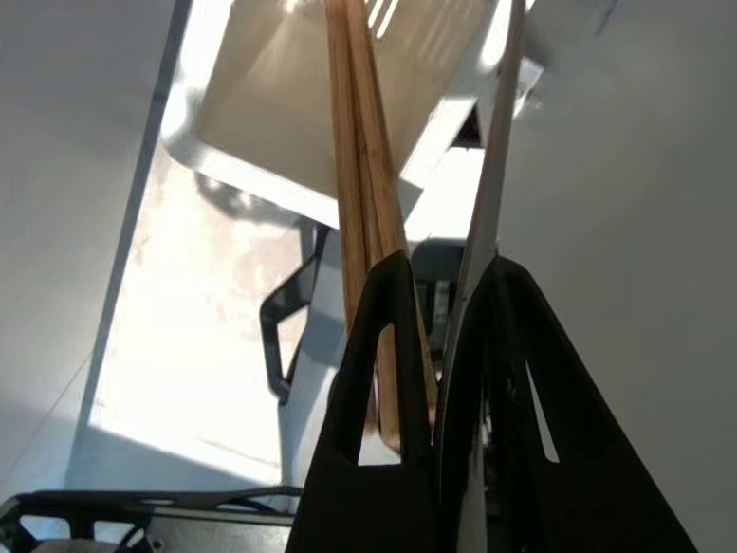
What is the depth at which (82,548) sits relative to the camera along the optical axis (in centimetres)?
41.0

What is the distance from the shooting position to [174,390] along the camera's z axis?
3.830 feet

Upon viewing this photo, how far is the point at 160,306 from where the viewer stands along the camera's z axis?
1.047 m

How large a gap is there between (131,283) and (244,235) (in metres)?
0.229

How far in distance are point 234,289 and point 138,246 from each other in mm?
160

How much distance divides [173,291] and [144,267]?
0.191 ft

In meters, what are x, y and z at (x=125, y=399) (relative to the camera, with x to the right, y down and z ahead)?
(-0.475, 0.242, 1.209)

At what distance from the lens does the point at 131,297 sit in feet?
3.422

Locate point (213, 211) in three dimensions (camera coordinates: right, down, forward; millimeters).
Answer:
(-229, -94, 925)

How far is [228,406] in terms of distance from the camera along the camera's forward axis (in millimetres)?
1174

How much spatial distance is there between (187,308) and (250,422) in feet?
0.930

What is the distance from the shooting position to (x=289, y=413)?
792 mm

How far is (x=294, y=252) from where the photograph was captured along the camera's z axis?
0.946 meters

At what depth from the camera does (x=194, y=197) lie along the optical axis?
0.915 metres
